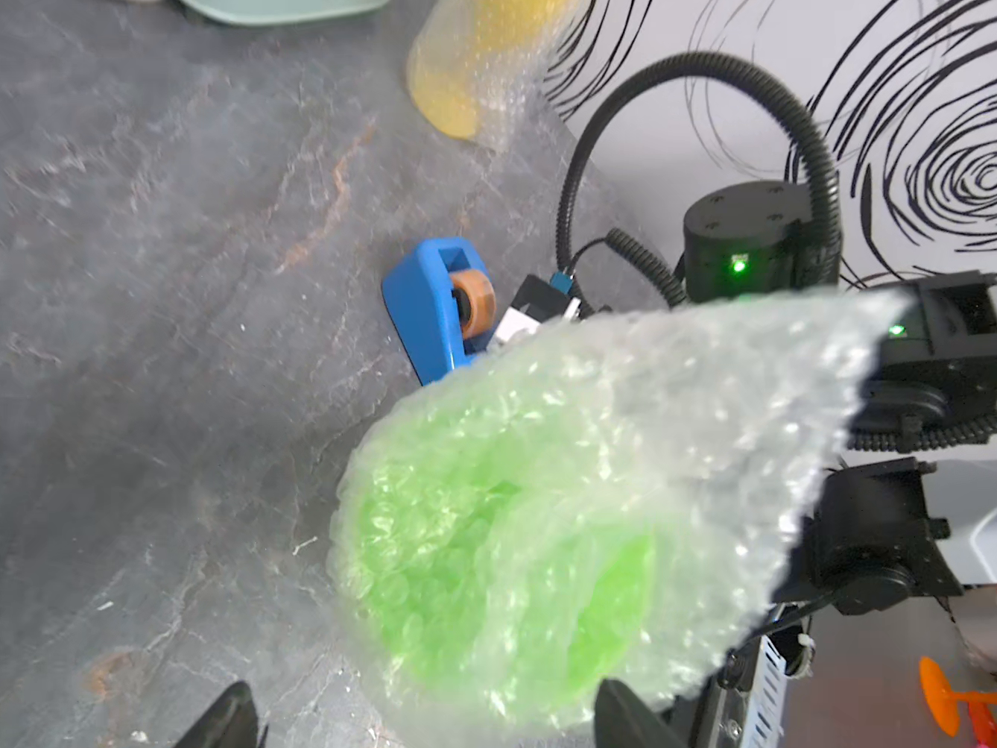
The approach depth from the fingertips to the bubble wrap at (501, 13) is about 39 centimetres.
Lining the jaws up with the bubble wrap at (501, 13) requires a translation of 6 centimetres right and 17 centimetres up.
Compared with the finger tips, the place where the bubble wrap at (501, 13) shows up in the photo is higher.
